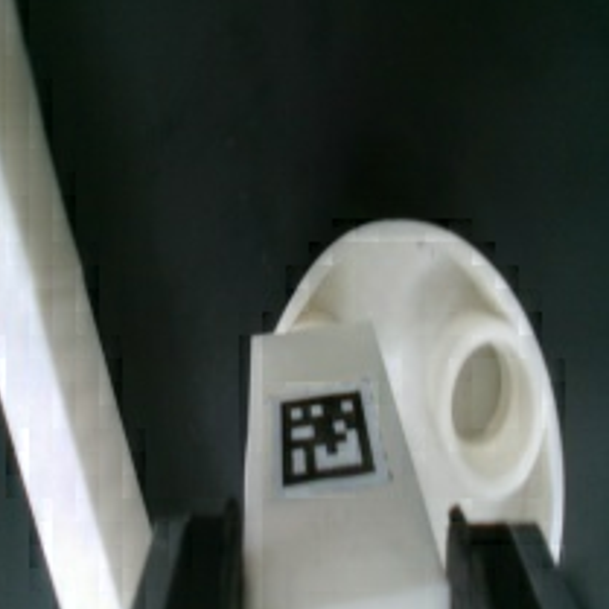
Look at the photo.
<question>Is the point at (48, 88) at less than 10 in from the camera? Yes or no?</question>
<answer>yes</answer>
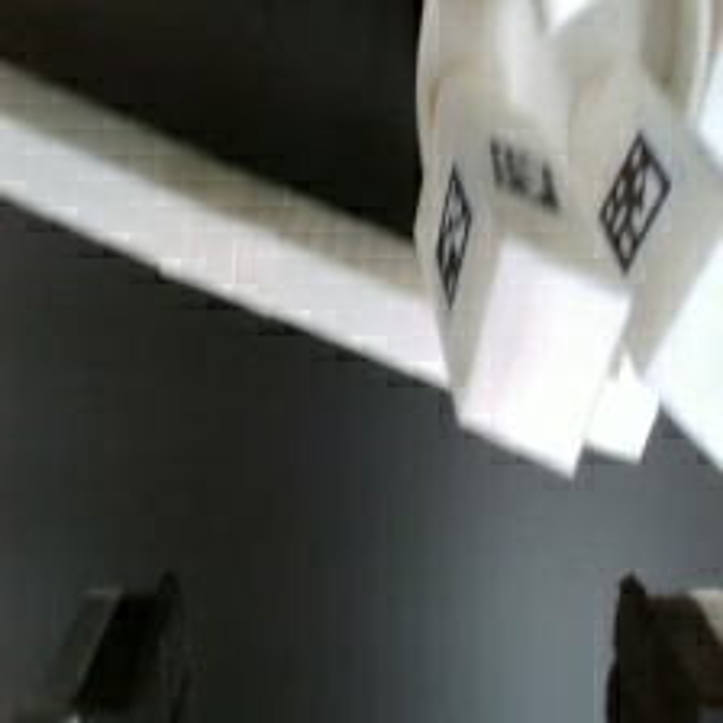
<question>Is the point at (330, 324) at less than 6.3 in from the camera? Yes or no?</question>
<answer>no</answer>
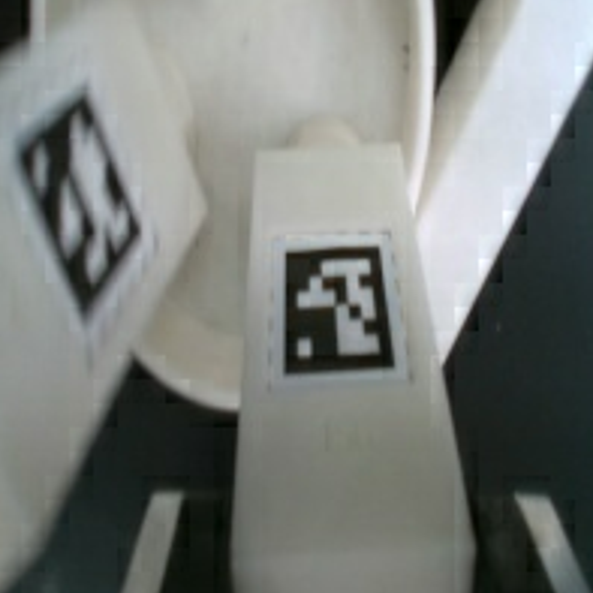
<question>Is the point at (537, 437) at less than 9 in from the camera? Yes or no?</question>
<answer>yes</answer>
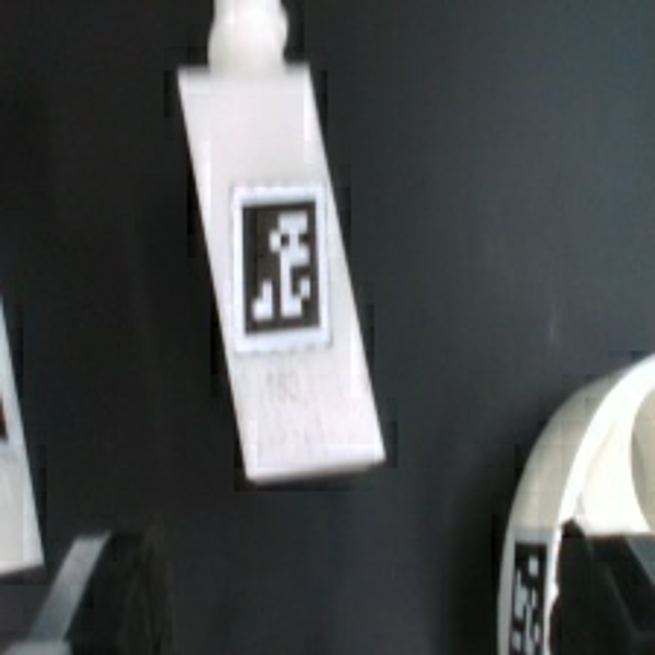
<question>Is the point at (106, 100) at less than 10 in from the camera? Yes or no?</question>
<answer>yes</answer>
